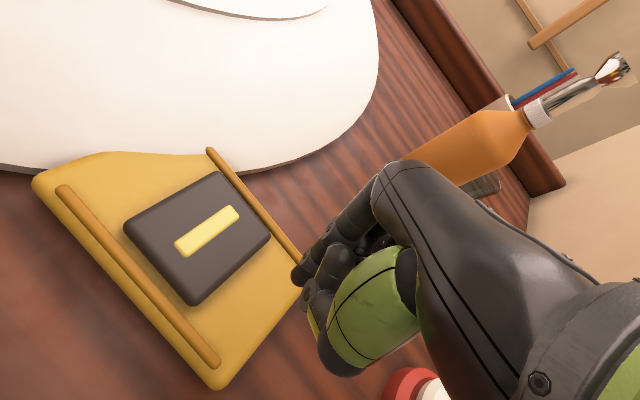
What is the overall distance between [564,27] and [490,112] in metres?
1.53

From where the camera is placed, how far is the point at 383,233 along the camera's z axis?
0.17 meters

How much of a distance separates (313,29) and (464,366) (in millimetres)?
384

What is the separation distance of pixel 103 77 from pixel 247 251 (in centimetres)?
15.7

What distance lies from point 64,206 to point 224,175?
0.348 ft

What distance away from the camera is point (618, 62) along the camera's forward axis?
0.28 m

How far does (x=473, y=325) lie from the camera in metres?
0.07

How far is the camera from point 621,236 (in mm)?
510

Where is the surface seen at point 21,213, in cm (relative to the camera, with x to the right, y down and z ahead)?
(-18.7, 0.8, 19.2)

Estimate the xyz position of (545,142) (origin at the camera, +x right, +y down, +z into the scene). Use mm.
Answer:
(1299, -331, 1769)

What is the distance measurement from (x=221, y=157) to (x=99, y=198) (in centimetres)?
9.5

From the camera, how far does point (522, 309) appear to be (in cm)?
6.5

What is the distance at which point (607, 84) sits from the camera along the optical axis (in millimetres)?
299

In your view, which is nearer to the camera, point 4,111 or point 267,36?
point 4,111

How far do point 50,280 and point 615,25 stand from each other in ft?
6.93

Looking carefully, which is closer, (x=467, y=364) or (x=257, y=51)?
(x=467, y=364)

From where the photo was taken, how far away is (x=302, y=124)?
1.083 ft

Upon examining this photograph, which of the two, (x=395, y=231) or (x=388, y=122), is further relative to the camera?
(x=388, y=122)

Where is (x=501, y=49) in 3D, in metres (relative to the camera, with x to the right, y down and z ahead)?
(0.983, -0.815, 1.663)

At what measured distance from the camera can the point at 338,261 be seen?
0.15 m

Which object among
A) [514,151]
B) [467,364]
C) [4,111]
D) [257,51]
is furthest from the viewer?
[514,151]

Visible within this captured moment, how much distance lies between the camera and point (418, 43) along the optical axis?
0.74 metres

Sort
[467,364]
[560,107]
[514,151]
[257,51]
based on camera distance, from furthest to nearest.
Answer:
[514,151]
[560,107]
[257,51]
[467,364]
